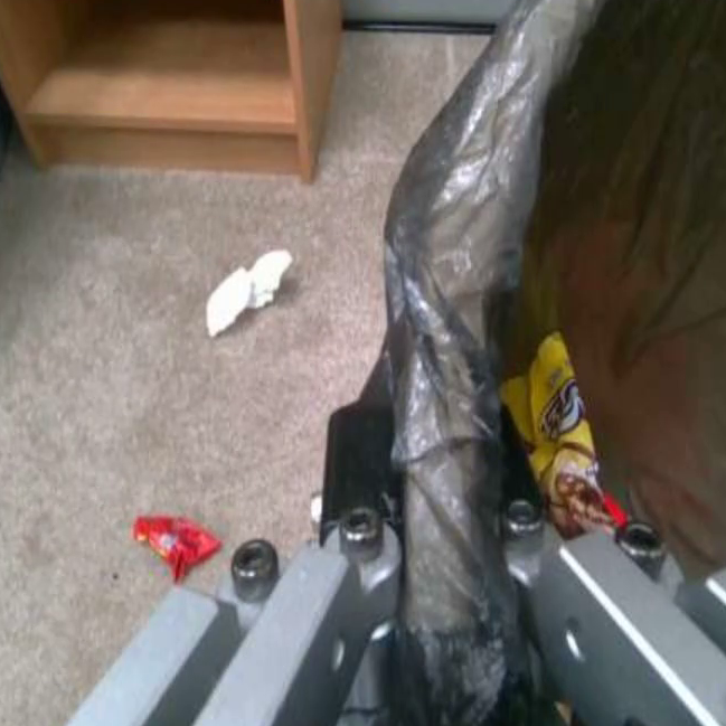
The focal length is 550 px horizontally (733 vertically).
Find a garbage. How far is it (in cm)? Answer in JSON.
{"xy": [246, 290], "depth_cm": 64.8}
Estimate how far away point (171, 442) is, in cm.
57.8
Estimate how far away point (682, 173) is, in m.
0.200
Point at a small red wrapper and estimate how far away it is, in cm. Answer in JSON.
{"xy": [179, 541], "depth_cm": 51.2}
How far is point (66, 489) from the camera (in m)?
0.554
